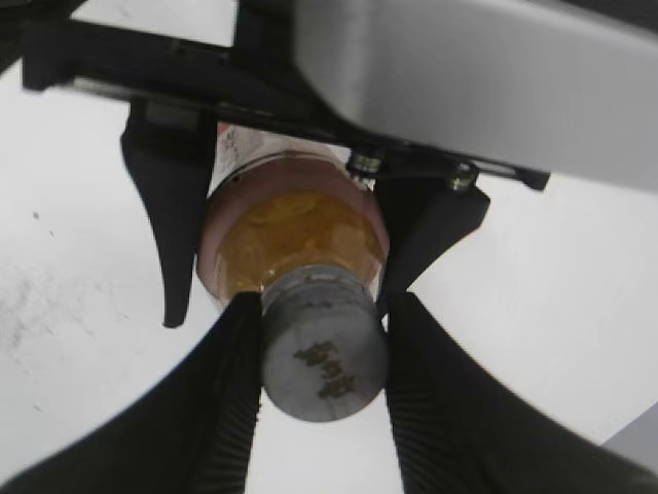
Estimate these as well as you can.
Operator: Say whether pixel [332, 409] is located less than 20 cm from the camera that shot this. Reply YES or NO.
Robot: YES
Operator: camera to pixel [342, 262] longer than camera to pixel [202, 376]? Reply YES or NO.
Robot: YES
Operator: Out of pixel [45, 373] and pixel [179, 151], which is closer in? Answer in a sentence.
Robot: When pixel [45, 373] and pixel [179, 151] are compared by distance to the camera, the closer is pixel [179, 151].
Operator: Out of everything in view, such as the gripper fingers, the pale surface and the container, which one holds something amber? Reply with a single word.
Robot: Container
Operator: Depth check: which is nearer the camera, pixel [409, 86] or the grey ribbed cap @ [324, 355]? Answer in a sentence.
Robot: In this photo, of pixel [409, 86] and the grey ribbed cap @ [324, 355], the one closer to the camera is pixel [409, 86].
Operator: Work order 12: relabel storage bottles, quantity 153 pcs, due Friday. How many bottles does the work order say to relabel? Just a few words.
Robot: 153 pcs
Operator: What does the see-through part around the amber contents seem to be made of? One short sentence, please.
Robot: It seems to be made of clear glass or plastic.
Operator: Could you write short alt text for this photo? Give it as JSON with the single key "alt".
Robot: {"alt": "A container with amber contents and a worn grey cap between dark gripper fingers, above a pale surface"}
